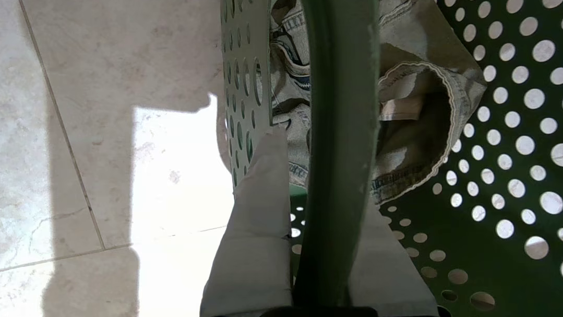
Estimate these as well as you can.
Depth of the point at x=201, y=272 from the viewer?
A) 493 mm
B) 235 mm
A
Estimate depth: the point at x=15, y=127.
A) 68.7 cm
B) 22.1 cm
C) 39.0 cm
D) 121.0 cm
C
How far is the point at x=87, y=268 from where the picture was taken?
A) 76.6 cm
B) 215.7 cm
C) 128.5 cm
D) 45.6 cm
D
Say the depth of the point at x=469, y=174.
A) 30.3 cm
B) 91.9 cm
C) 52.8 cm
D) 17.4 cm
A
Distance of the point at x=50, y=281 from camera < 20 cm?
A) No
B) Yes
A
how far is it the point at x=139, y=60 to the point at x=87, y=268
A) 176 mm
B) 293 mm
B
